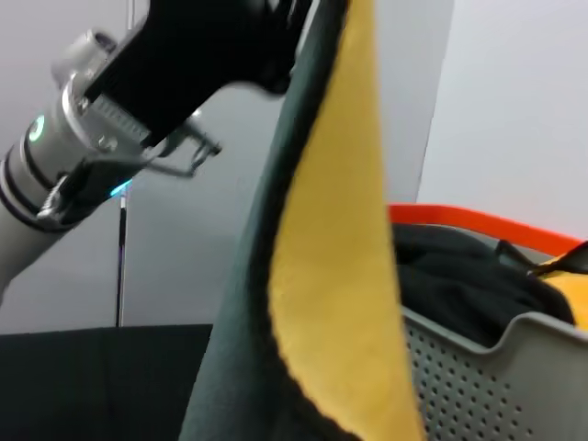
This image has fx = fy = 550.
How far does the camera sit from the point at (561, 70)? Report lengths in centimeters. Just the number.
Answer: 58.6
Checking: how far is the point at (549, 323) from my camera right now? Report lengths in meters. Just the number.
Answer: 0.313
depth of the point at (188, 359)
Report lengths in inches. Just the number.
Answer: 23.3
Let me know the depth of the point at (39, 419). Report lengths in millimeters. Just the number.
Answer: 466
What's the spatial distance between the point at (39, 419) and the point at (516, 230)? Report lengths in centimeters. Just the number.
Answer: 50.5
